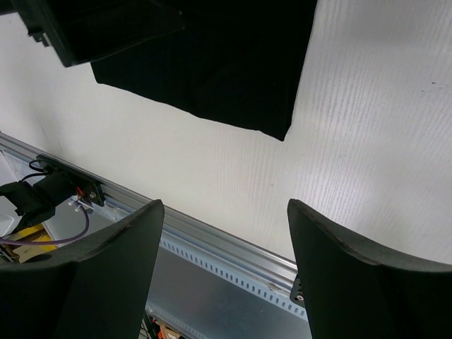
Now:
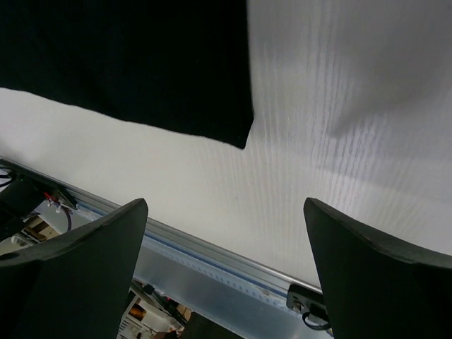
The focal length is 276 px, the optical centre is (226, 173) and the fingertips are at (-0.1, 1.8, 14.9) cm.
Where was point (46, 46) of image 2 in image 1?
[171, 62]
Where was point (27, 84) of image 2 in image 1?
[136, 86]
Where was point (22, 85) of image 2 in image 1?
[130, 86]
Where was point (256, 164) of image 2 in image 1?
[291, 154]
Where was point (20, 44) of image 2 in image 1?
[151, 58]
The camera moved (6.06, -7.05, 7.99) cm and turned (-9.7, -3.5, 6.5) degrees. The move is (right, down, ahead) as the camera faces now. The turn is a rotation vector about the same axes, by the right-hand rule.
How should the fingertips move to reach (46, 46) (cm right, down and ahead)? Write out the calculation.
Same point in image 1: (171, 62)
Lens distortion: small
Without the rotation = (171, 62) rotated by (9.7, 3.5, -6.5) degrees = (169, 12)
Disparity in x = 169 - 46 = 123 px
Pixels from centre = 169 - 226 = -57 px
Depth = (focal length * move right - pixels from centre * move ahead) / disparity = (276 * 6.06 - (-57) * 7.99) / 123 = (1672.56 - (-455.43)) / 123 = 2127.99 / 123 = 17.3 cm
Right of the camera ≈ -11.5 cm
Down from the camera ≈ -8.0 cm
From the fingertips = (right, down, depth) - fingertips = (-11.5, -8.0, 17.3) - (-0.1, 1.8, 14.9) = (-11.4, -9.8, 2.4) cm
Is that point where the fingertips would close? no
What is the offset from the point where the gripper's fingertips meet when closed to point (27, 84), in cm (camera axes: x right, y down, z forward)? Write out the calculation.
Same point in image 1: (136, 86)
Lens distortion: small
Without the rotation = (136, 86) rotated by (9.7, 3.5, -6.5) degrees = (137, 44)
Disparity in x = 137 - 27 = 110 px
Pixels from centre = 137 - 226 = -89 px
Depth = (focal length * move right - pixels from centre * move ahead) / disparity = (276 * 6.06 - (-89) * 7.99) / 110 = (1672.56 - (-711.11)) / 110 = 2383.67 / 110 = 21.7 cm
Right of the camera ≈ -15.9 cm
Down from the camera ≈ -7.0 cm
From the fingertips = (right, down, depth) - fingertips = (-15.9, -7.0, 21.7) - (-0.1, 1.8, 14.9) = (-15.8, -8.8, 6.8) cm
Is that point where the fingertips would close? no
